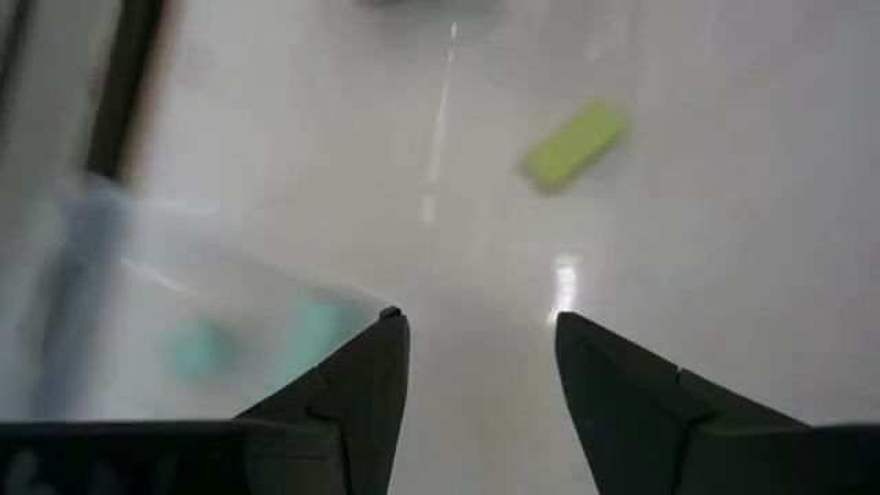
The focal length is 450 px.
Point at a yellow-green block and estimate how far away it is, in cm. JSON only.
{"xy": [579, 142], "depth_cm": 27.9}
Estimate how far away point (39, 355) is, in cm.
27.8
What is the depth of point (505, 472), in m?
0.263
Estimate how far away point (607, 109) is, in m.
0.284
